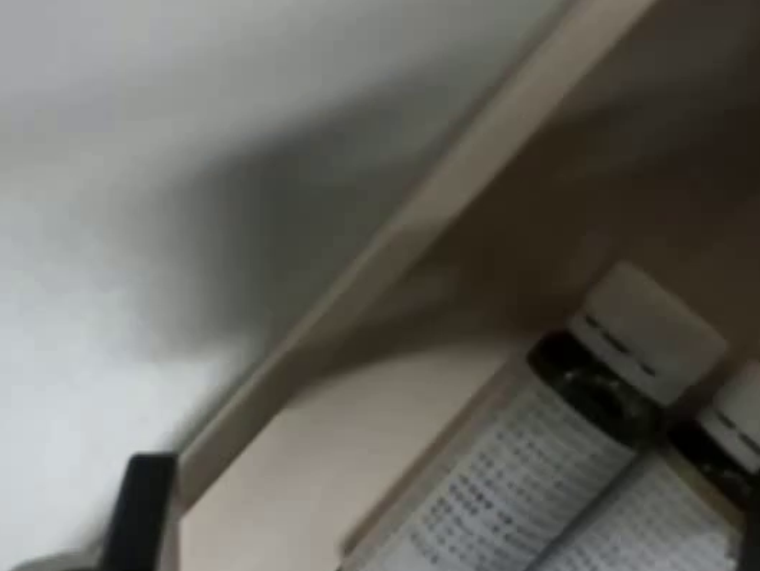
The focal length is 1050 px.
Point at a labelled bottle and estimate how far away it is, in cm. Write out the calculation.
Pixel: (568, 414)
Edge pixels: (463, 417), (569, 521)
Apparent size = √((569 − 463)² + (521 − 417)²) = 148 px
Actual size ≈ 2.4 cm
Distance from the camera = focal length × actual size / apparent size = 1050 × 2.4 / 148 = 17.0 cm
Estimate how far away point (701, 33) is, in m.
0.17
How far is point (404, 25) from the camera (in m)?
0.17
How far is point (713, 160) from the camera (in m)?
0.17
